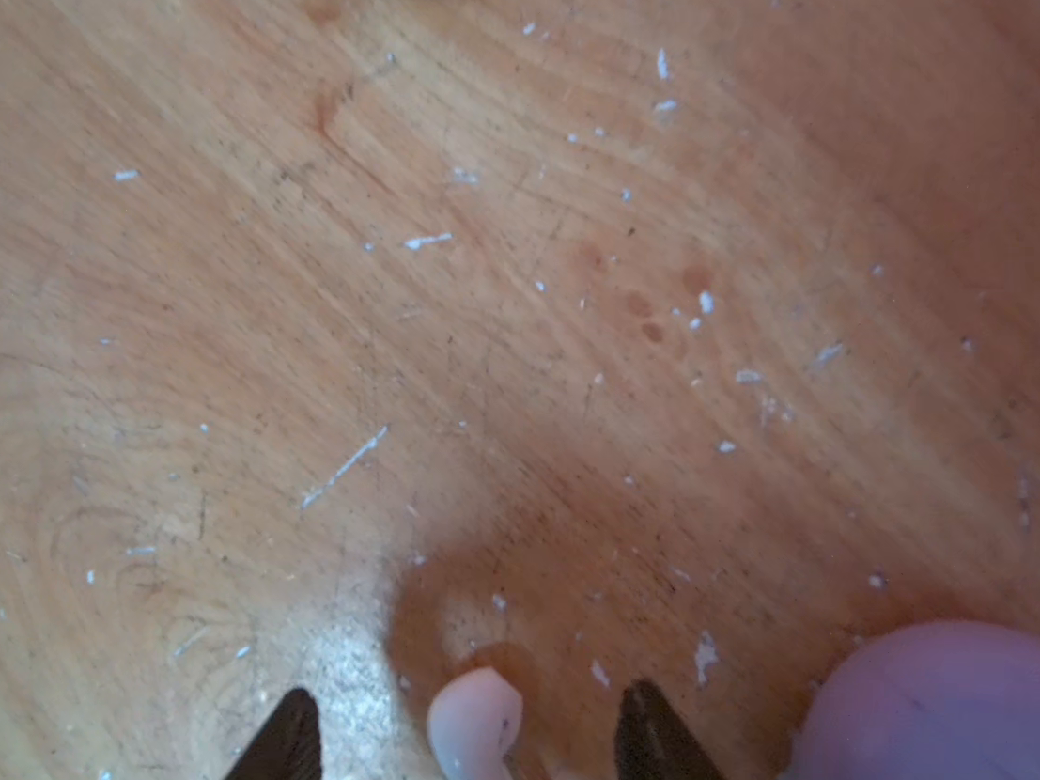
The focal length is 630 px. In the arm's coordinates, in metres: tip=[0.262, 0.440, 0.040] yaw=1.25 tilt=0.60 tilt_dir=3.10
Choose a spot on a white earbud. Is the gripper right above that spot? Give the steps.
White earbud: pixel (485, 763)
Spot straight below the gripper: (485, 668)
Offset right in the image ≈ 0.000 m
Offset up in the image ≈ -0.014 m
Image right, in the arm's axes = (cos(yaw), sin(yaw)) = (cos(1.25), sin(1.25)) = (0.315, 0.949)
Image up, in the arm's axes = (-sin(yaw), cos(yaw)) = (-0.949, 0.315)
Move = offset right × image right + offset up × image up = 0.000 × (0.315, 0.949) + (-0.014) × (-0.949, 0.315) = (0.013, -0.004) m
Goal = tip + move = (0.262, 0.440) + (0.013, -0.004) = (0.275, 0.436) m
Length of the move = √(0.013² + (-0.004)²) = 0.014 m
Lined up (within 0.02 m)? 0.014 < 0.02, so yes
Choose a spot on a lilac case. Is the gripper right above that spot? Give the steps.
Lilac case: pixel (997, 777)
Spot straight below the gripper: (485, 668)
Offset right in the image ≈ 0.071 m
Offset up in the image ≈ -0.004 m
Image right, in the arm's axes = (cos(yaw), sin(yaw)) = (cos(1.25), sin(1.25)) = (0.315, 0.949)
Image up, in the arm's axes = (-sin(yaw), cos(yaw)) = (-0.949, 0.315)
Move = offset right × image right + offset up × image up = 0.071 × (0.315, 0.949) + (-0.004) × (-0.949, 0.315) = (0.026, 0.066) m
Goal = tip + move = (0.262, 0.440) + (0.026, 0.066) = (0.288, 0.506) m
Length of the move = √(0.026² + 0.066²) = 0.071 m
Lined up (within 0.02 m)? 0.071 ≥ 0.02, so no
